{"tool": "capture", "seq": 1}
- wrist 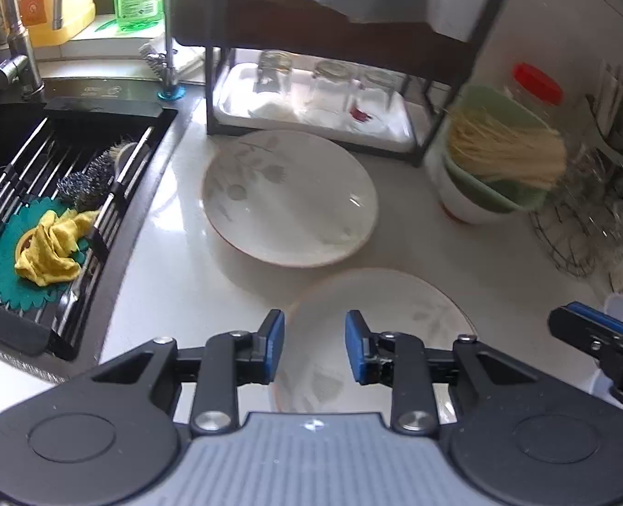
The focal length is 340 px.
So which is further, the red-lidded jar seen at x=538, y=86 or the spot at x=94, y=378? red-lidded jar seen at x=538, y=86
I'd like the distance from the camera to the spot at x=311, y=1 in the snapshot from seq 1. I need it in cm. 29
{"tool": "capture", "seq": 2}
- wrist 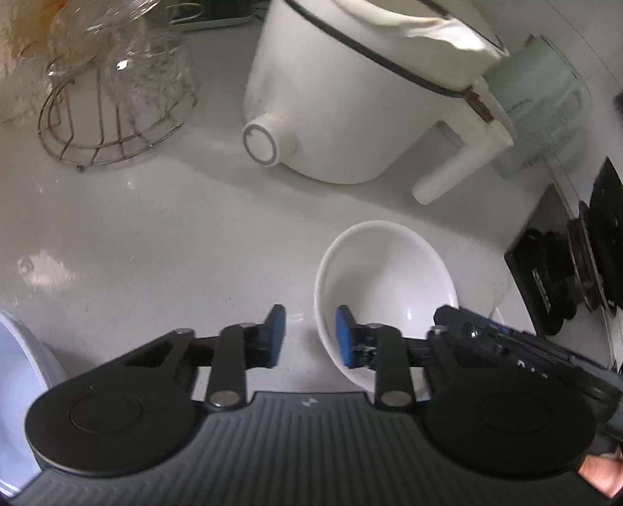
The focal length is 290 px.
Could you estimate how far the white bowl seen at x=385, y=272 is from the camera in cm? 24
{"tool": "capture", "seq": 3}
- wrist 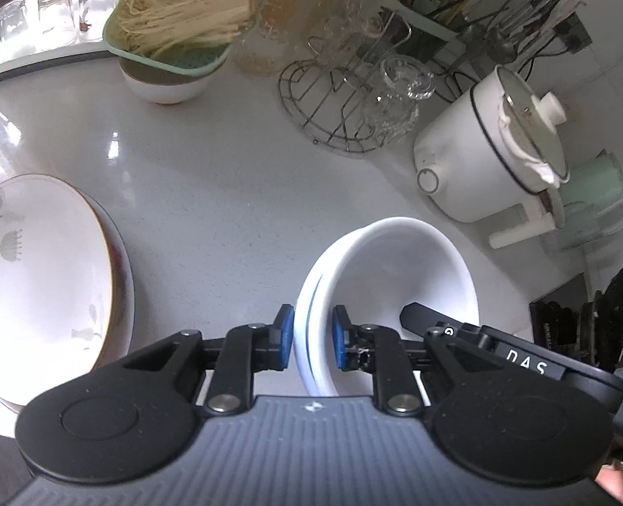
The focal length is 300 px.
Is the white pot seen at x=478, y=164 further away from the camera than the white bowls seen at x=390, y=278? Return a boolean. true
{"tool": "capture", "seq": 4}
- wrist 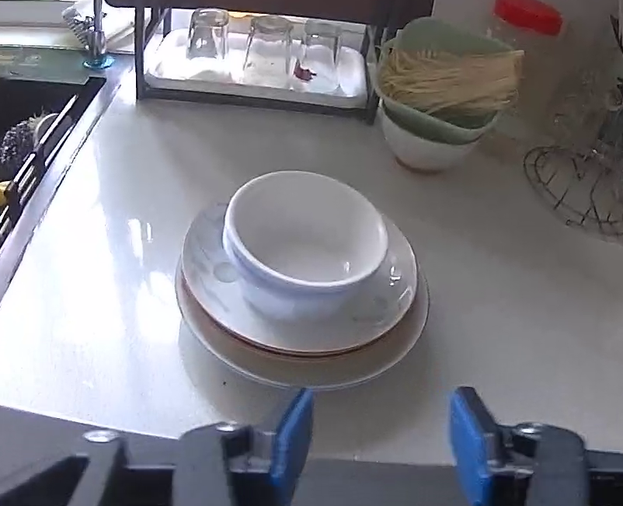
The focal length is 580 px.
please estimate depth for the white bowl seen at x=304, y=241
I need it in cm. 48
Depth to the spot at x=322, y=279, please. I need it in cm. 46
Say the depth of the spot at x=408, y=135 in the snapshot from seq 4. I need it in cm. 59
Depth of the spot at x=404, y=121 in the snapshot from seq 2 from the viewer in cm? 18
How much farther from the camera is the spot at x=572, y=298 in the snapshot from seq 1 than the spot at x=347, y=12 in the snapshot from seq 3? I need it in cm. 12
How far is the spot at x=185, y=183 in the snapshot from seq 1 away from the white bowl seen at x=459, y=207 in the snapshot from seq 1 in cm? 32
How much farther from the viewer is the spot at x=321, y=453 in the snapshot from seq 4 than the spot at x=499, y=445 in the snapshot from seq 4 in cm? 30
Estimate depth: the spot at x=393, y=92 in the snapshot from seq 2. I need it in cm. 16
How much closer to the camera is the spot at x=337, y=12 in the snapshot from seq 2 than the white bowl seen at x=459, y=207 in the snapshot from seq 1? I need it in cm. 26
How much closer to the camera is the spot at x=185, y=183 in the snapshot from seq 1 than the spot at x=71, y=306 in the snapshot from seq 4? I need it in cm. 8
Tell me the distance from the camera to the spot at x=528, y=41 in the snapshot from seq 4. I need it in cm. 67
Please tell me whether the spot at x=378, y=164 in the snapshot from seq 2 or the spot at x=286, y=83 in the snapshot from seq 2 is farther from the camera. spot at x=378, y=164 in the snapshot from seq 2
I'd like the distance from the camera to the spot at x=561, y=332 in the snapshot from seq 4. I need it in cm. 51
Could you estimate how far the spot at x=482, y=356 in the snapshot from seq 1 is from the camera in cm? 9
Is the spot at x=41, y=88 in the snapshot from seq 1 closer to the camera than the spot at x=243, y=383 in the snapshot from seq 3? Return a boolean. false
